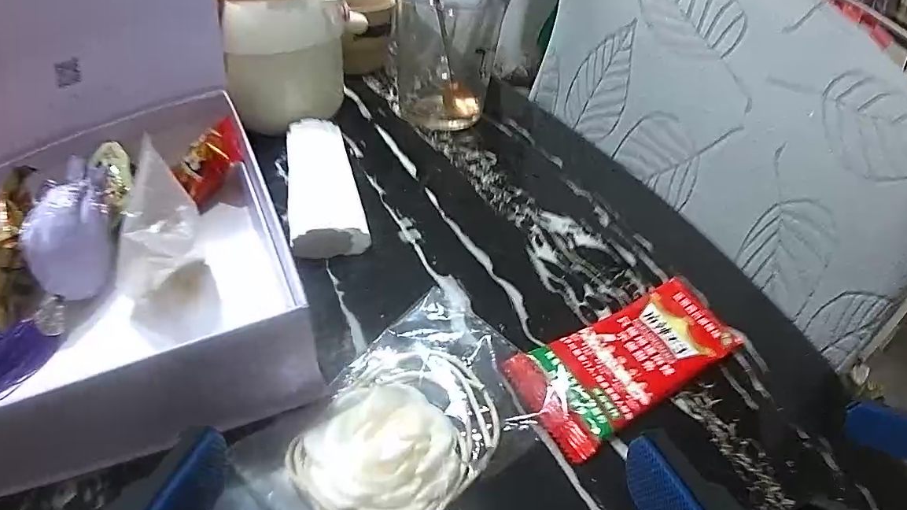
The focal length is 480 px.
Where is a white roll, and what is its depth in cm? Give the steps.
Pixel: (322, 191)
Opposite edges: (287, 193), (355, 183)
Size in pixels = √((355 − 287)² + (193 − 183)²) = 69 px
Actual size ≈ 4.2 cm
Distance from the camera = focal length × actual size ÷ size in pixels = 480 × 4.2 ÷ 69 = 29.2 cm
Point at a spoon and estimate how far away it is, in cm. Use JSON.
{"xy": [447, 65], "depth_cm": 34.0}
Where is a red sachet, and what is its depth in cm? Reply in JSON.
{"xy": [622, 364], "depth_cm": 21.6}
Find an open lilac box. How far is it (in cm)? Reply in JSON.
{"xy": [109, 387], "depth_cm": 14.4}
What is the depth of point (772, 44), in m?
0.290
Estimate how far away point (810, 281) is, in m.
0.278
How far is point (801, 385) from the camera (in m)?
0.222
